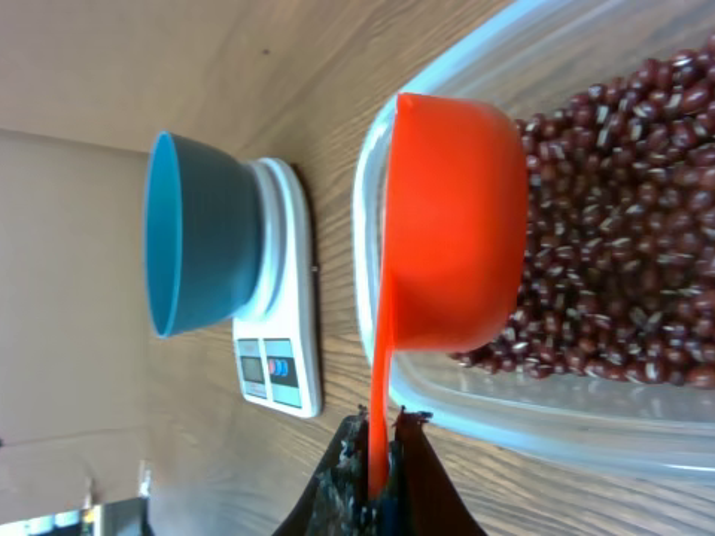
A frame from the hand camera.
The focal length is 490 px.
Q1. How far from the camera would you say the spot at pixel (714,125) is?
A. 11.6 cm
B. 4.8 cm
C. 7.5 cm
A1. A.

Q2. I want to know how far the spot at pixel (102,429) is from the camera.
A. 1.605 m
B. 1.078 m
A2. B.

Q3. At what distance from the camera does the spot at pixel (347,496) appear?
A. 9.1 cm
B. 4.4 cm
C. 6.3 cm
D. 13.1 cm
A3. C.

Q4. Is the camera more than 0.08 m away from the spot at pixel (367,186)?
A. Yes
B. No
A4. A.

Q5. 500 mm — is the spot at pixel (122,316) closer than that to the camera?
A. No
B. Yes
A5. A.

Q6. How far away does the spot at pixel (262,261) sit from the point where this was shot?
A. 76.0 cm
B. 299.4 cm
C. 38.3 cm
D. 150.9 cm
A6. C.

